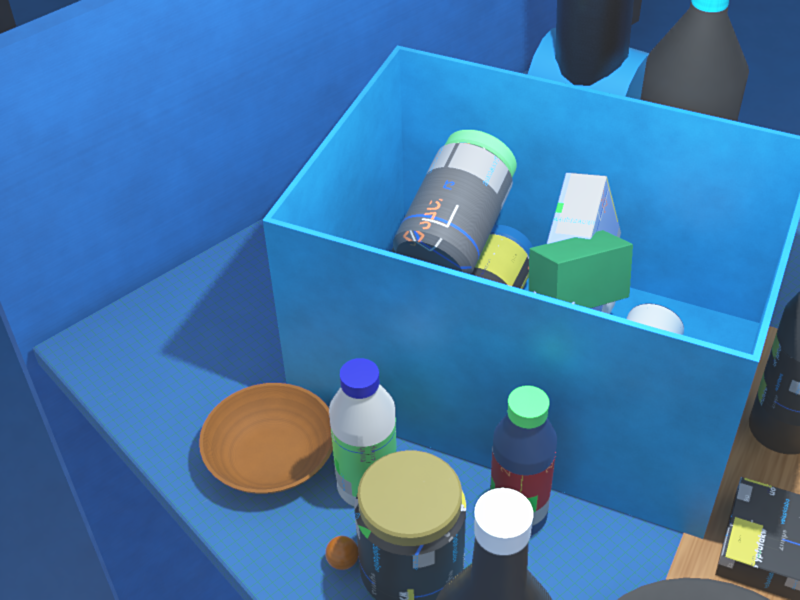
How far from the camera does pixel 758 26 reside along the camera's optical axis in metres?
2.856

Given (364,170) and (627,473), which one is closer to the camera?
(627,473)

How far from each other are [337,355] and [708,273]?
369 mm

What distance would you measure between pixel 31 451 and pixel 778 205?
1.434 meters

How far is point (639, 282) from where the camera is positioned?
1.105 metres

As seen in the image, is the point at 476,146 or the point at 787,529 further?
the point at 476,146

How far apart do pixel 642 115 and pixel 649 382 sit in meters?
0.270

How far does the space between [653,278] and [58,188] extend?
1.856ft

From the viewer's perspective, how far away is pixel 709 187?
994mm

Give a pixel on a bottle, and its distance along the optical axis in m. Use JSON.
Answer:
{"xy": [360, 425], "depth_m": 0.872}

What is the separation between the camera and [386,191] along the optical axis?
1104 millimetres

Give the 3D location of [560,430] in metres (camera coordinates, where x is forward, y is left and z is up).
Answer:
(0.896, -0.128, -0.104)

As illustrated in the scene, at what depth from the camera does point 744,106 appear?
2622 mm

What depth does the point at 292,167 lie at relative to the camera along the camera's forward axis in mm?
1208

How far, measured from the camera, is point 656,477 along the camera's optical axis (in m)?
0.887

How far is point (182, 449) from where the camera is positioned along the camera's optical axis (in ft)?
3.263

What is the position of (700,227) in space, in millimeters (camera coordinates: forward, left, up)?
(1028, -275, 66)

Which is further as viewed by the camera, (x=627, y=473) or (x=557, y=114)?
(x=557, y=114)

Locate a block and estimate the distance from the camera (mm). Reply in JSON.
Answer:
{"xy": [582, 270], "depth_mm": 889}
